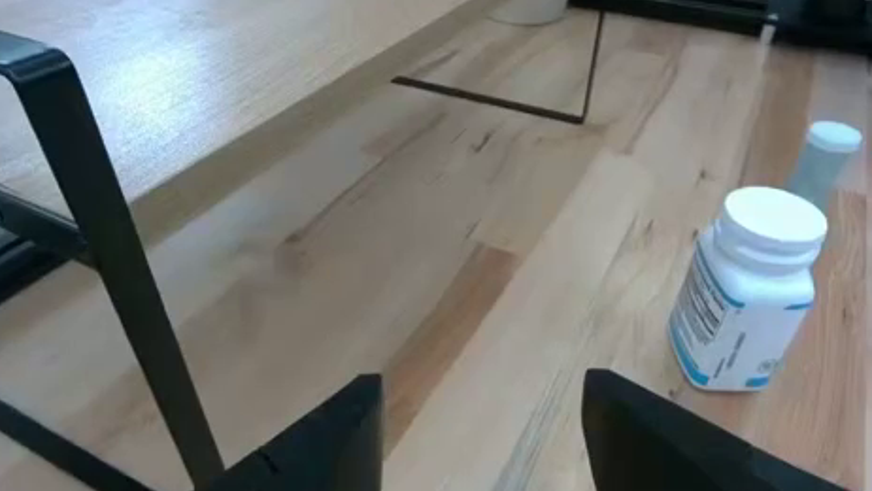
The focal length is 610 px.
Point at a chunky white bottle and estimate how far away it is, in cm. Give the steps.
Location: (746, 297)
Opposite edges: (713, 390), (783, 190)
Size in the image = √((783 − 713)² + (390 − 190)²) = 212 px
Actual size ≈ 9.3 cm
Distance from the camera = focal length × actual size / size in the image = 610 × 9.3 / 212 = 26.8 cm
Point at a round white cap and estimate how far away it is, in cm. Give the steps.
Location: (833, 136)
Opposite edges: (808, 136), (861, 136)
Size in the image = 861 − 808 = 53 px
Actual size ≈ 2.9 cm
Distance from the camera = focal length × actual size / size in the image = 610 × 2.9 / 53 = 33.4 cm
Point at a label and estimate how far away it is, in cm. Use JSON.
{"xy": [733, 335], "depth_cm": 25.7}
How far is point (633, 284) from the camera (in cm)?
34.0
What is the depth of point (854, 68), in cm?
57.9
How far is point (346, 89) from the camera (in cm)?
18.5
